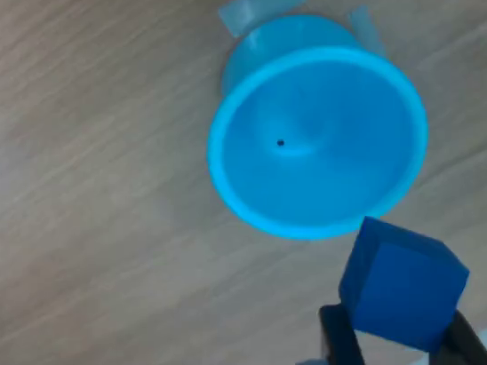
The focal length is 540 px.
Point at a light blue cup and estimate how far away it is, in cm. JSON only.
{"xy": [317, 143], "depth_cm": 32.1}
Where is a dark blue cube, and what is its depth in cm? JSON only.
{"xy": [403, 281], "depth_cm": 14.4}
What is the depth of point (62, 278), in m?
0.358
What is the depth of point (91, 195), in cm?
32.8
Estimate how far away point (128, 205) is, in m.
0.335
